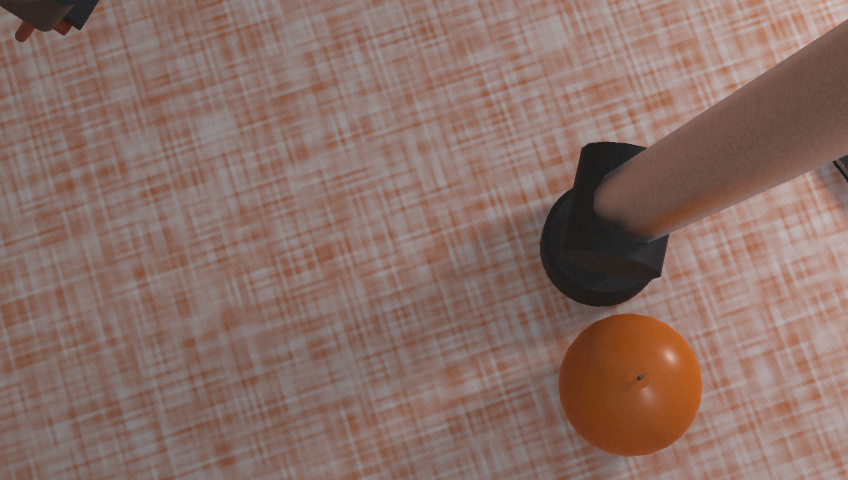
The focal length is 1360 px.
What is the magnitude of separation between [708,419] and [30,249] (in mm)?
437

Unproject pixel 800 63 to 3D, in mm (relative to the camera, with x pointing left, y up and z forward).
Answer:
(-136, 64, 489)

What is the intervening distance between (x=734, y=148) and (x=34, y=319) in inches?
19.08

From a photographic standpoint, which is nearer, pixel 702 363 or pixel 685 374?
pixel 685 374

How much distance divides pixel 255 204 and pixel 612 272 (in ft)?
0.786

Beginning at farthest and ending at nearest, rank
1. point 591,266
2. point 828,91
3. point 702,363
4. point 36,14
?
point 702,363 → point 591,266 → point 36,14 → point 828,91

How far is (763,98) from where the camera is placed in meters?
0.518

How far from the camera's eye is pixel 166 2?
2.925 ft

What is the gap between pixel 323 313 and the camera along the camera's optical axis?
849mm

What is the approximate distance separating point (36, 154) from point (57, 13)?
341 mm

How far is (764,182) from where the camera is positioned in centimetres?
55.8

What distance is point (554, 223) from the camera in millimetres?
823

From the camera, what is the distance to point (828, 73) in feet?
1.528

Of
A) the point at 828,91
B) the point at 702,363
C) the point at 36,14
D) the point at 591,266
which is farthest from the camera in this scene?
the point at 702,363

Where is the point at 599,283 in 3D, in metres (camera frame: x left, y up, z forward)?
(-0.105, -0.026, 0.815)

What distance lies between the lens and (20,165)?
871 millimetres

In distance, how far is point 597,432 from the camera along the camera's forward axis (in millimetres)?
775

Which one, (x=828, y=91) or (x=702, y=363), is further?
(x=702, y=363)

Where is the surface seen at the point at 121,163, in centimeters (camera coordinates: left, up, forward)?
(19.4, 4.9, 87.0)

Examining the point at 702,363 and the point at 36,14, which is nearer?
the point at 36,14

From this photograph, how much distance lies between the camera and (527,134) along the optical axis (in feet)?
2.856

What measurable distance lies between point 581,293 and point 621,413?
0.285 ft

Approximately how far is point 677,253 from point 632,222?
176 millimetres
